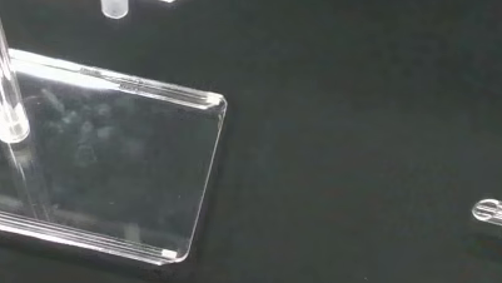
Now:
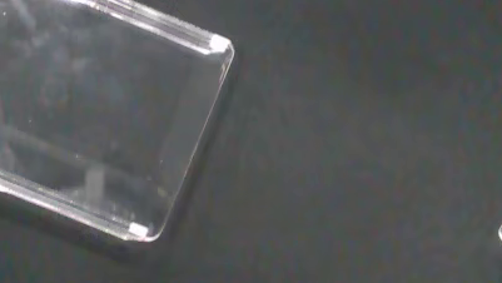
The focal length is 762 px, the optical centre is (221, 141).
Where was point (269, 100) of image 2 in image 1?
[262, 136]
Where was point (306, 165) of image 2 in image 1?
[300, 183]
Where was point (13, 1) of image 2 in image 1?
[44, 93]
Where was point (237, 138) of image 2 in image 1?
[239, 170]
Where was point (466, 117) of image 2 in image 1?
[430, 123]
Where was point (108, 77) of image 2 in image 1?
[127, 138]
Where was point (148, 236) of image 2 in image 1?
[177, 257]
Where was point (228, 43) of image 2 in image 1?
[221, 97]
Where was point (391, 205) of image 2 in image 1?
[377, 205]
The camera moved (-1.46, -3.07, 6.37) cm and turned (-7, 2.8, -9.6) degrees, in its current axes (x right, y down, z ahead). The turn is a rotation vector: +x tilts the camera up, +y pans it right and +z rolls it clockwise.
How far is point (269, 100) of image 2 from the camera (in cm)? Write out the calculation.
Match in image 1: (262, 136)
Lens distortion: small
With the camera's turn undone = (262, 136) rotated by (7, -2.8, 9.6) degrees = (233, 47)
Disparity in y = 47 - 100 = -53 px
Pixels from centre = 47 - 141 = -94 px
Depth = (focal length · move down - pixels from centre · move ahead) / disparity = (762 · (-3.07) - (-94) · 6.37) / (-53) = (-2339.34 - (-598.78)) / (-53) = -1740.56 / (-53) = 32.8 cm
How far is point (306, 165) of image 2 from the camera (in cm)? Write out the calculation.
Match in image 1: (300, 183)
Lens distortion: small
With the camera's turn undone = (300, 183) rotated by (7, -2.8, 9.6) degrees = (262, 100)
Disparity in y = 100 - 165 = -65 px
Pixels from centre = 100 - 141 = -41 px
Depth = (focal length · move down - pixels from centre · move ahead) / disparity = (762 · (-3.07) - (-41) · 6.37) / (-65) = (-2339.34 - (-261.17)) / (-65) = -2078.17 / (-65) = 32.0 cm
